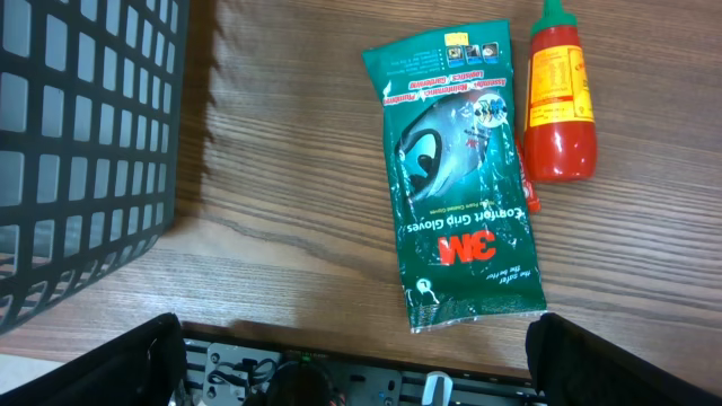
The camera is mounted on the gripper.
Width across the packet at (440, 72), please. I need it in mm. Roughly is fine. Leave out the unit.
127
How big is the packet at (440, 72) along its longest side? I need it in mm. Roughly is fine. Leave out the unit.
282
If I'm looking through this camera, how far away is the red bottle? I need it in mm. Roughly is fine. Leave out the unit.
324
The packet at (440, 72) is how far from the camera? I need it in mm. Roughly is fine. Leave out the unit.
340
